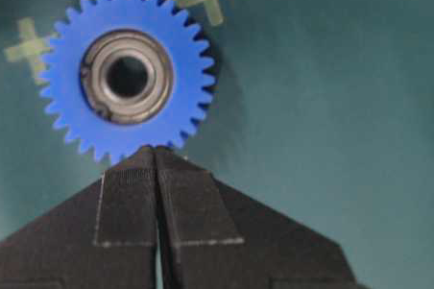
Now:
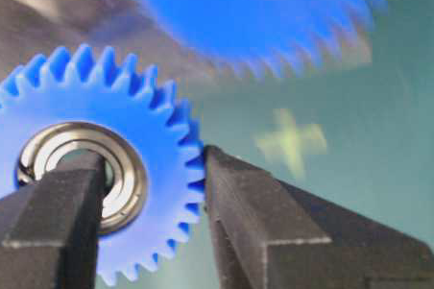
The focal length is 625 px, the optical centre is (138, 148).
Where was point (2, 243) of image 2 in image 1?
on the gripper
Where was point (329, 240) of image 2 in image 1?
on the gripper
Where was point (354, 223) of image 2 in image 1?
on the gripper
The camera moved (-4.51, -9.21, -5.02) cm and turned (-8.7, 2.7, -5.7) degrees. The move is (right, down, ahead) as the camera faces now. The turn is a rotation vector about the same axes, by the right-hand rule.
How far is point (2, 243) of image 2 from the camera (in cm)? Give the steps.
Match in image 1: it moves with the camera, so can't triangulate
Estimated depth ≈ 9.8 cm
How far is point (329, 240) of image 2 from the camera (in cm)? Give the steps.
Match in image 1: it moves with the camera, so can't triangulate
Estimated depth ≈ 9.8 cm
